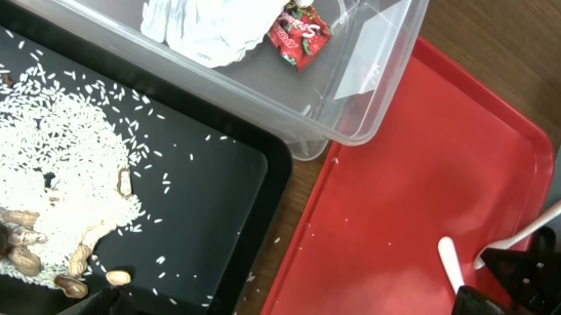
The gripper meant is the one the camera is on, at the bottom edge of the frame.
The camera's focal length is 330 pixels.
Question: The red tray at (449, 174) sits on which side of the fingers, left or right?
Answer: Right for the red tray.

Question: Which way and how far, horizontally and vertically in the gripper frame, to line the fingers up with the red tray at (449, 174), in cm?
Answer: You'd move 17.9 cm to the right and 8.5 cm down.

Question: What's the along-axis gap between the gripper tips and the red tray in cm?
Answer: Close to 27.9 cm.

